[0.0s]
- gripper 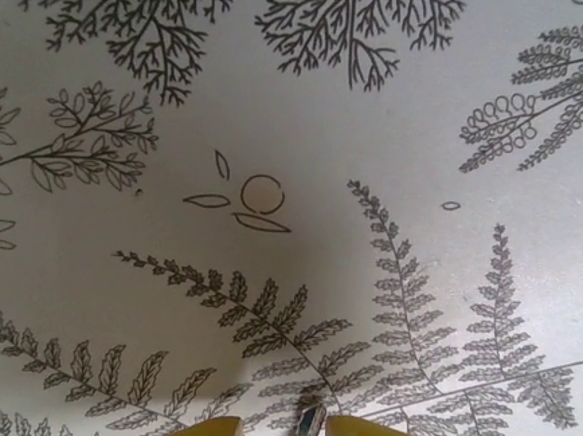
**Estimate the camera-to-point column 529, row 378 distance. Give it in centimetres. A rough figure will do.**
11

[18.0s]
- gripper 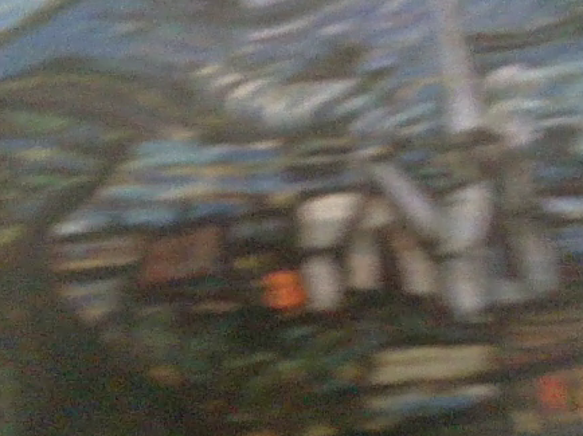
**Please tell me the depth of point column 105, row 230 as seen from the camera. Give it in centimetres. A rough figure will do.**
4

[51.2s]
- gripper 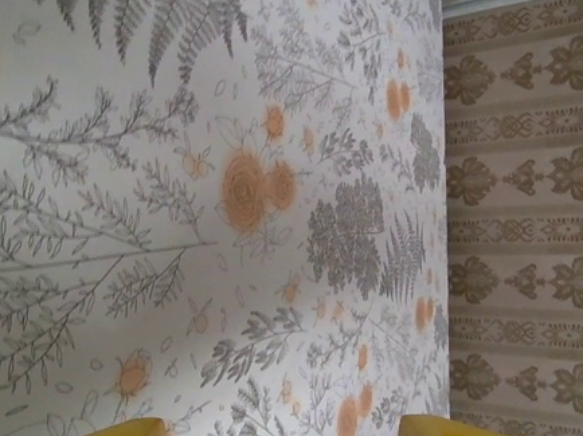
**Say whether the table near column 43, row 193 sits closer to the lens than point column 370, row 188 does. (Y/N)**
Y

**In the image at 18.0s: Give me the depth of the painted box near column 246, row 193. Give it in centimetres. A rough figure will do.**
4

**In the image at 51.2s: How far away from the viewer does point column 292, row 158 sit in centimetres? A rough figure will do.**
34

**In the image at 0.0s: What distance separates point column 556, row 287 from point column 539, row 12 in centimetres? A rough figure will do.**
5

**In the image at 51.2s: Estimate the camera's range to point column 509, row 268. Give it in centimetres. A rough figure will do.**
73

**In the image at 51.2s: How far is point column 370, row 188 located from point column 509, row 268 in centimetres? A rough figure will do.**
37

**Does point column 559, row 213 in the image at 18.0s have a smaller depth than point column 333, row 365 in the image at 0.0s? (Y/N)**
Y

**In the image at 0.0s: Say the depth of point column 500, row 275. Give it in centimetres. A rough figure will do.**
10

